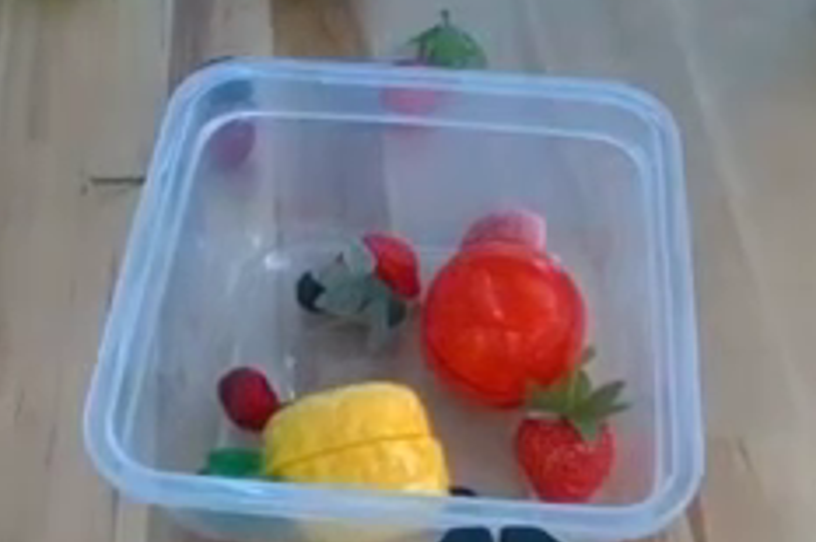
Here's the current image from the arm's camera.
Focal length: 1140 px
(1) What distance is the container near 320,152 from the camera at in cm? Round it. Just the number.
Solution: 41
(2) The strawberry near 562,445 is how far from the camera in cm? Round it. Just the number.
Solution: 36
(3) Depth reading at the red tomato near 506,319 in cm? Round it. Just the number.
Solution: 36
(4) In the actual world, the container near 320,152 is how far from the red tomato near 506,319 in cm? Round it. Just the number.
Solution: 10
